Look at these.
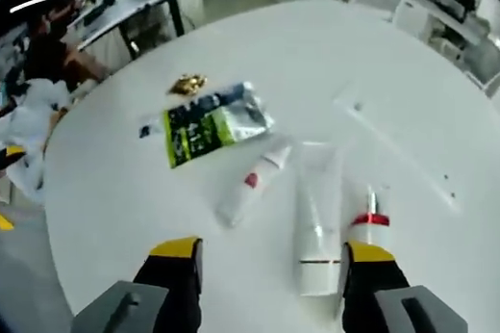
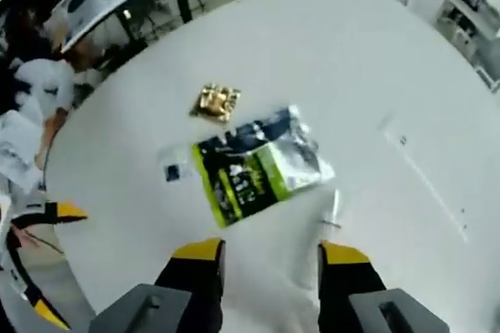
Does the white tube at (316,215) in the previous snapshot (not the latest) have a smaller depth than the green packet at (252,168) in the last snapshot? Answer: Yes.
